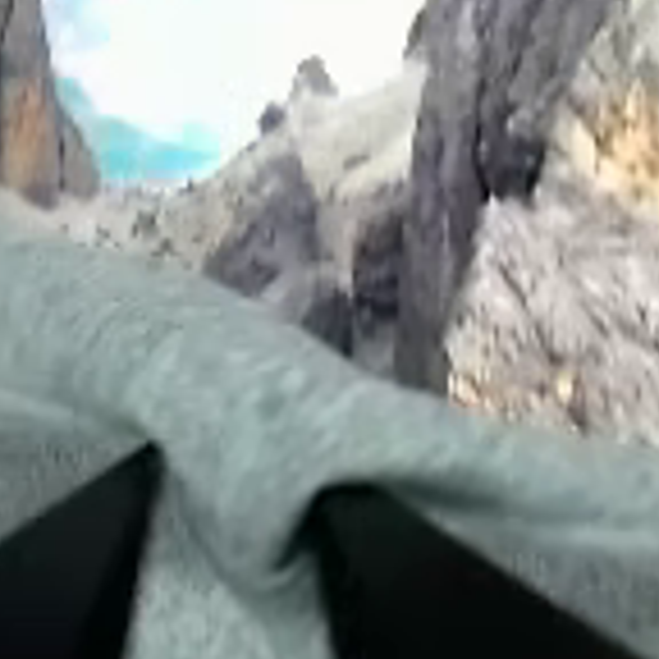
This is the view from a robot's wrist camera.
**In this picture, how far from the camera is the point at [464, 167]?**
The camera is 39 centimetres from the point at [464, 167].

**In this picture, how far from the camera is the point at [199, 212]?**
The camera is 43 centimetres from the point at [199, 212].

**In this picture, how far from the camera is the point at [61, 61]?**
The camera is 46 centimetres from the point at [61, 61].

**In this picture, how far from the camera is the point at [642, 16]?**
The camera is 38 centimetres from the point at [642, 16].

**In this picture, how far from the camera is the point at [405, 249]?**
The camera is 40 centimetres from the point at [405, 249].

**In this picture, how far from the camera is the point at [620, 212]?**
The camera is 37 centimetres from the point at [620, 212].

